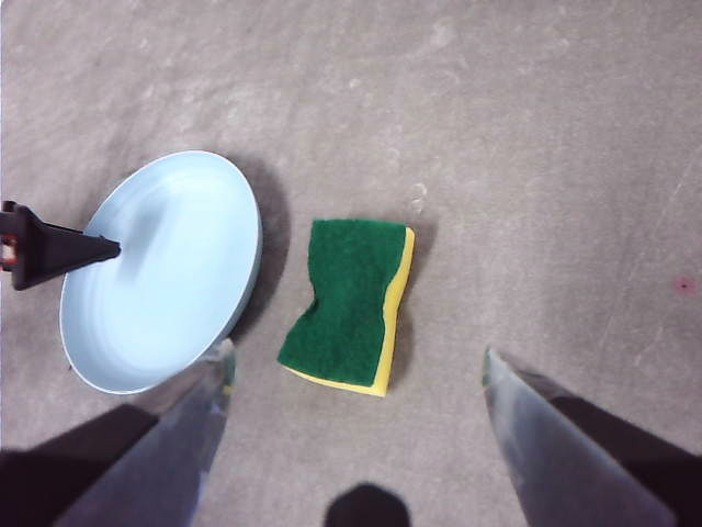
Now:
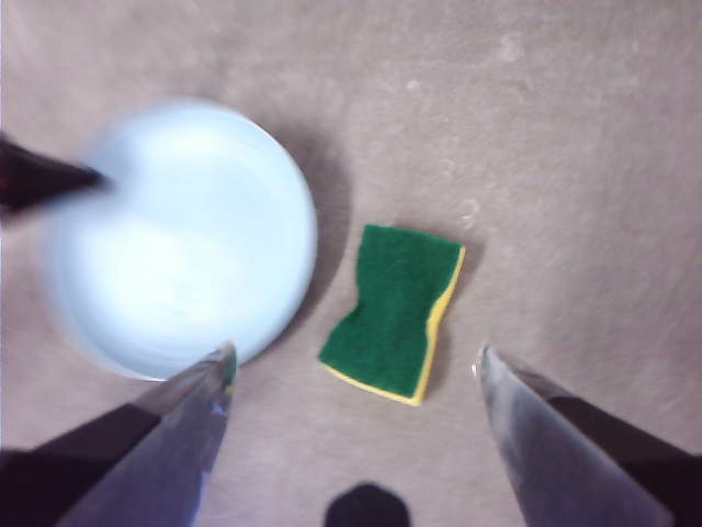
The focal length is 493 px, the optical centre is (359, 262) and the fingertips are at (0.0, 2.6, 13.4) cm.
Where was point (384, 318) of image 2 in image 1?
[338, 309]
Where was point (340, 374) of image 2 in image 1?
[299, 372]
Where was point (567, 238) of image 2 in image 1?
[517, 207]
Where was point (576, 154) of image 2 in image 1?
[515, 122]
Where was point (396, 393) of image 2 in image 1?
[355, 384]
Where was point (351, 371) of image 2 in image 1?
[310, 367]
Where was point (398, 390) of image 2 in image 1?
[357, 380]
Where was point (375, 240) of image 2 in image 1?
[323, 234]
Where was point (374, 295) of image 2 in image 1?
[326, 288]
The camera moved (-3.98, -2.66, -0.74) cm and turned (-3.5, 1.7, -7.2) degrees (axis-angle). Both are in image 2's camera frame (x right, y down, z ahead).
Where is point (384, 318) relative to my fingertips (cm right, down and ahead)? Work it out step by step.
Same point in image 1: (338, 309)
Lens distortion: small
Corrected for the turn = (338, 309) rotated by (3.5, -1.7, 7.2) degrees = (320, 275)
Parallax in x = 320 − 384 = -64 px
Pixels from centre = 320 − 359 = -39 px
Depth = (focal length × move right − pixels from centre × move ahead) / parallax = (493 × (-3.98) − (-39) × (-0.74)) / (-64) = (-1962.14 − 28.86) / (-64) = -1991 / (-64) = 31.1 cm
Right of the camera = (x − centre x) × depth / focal length = (384 − 359) × 31.1 / 493 = 1.6 cm
Down from the camera = (y − centre y) × depth / focal length = (318 − 262) × 31.1 / 493 = 3.5 cm
Offset = (right, down, depth) − fingertips = (1.6, 3.5, 31.1) − (0.0, 2.6, 13.4) = (1.6, 0.9, 17.7) cm
Between the fingers? no
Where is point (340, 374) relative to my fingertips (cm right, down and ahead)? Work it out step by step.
Same point in image 1: (299, 372)
Lens distortion: small
Corrected for the turn = (299, 372) rotated by (3.5, -1.7, 7.2) degrees = (274, 332)
Parallax in x = 274 − 340 = -66 px
Pixels from centre = 274 − 359 = -85 px
Depth = (focal length × move right − pixels from centre × move ahead) / parallax = (493 × (-3.98) − (-85) × (-0.74)) / (-66) = (-1962.14 − 62.9) / (-66) = -2025.04 / (-66) = 30.7 cm
Right of the camera = (x − centre x) × depth / focal length = (340 − 359) × 30.7 / 493 = -1.2 cm
Down from the camera = (y − centre y) × depth / focal length = (374 − 262) × 30.7 / 493 = 7.0 cm
Offset = (right, down, depth) − fingertips = (-1.2, 7.0, 30.7) − (0.0, 2.6, 13.4) = (-1.2, 4.4, 17.3) cm
Between the fingers? no
